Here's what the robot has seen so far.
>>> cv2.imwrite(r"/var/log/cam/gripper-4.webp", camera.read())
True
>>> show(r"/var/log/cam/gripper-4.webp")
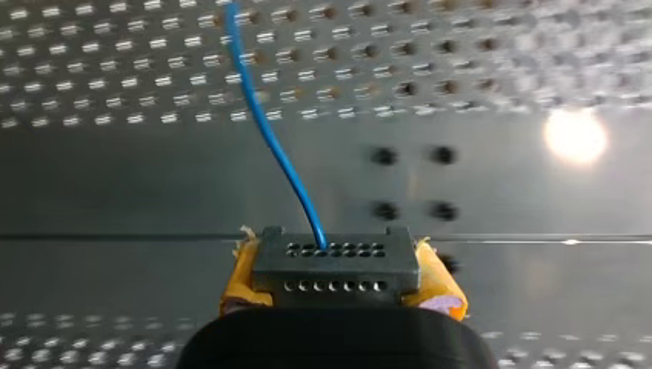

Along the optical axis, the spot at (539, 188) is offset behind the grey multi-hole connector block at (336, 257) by 120 mm.
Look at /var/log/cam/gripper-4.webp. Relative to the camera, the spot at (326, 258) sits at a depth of 118 mm.
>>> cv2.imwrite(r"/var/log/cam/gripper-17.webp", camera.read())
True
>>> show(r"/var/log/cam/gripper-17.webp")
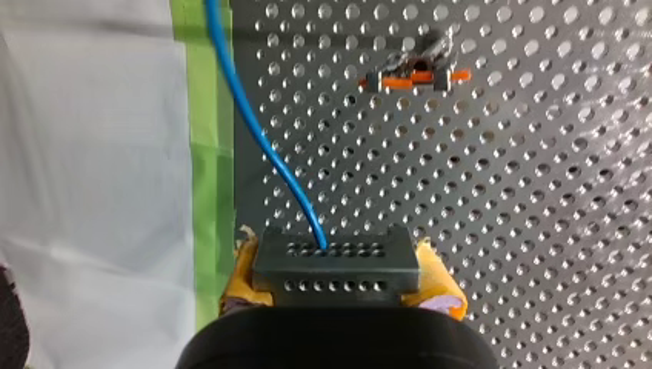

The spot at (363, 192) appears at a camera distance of 373 mm.
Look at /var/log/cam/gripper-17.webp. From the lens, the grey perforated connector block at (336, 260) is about 116 mm away.
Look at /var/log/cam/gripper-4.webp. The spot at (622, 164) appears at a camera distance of 231 mm.
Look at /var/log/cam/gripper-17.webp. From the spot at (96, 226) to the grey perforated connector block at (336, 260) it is 440 mm.
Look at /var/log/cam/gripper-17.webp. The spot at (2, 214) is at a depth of 535 mm.
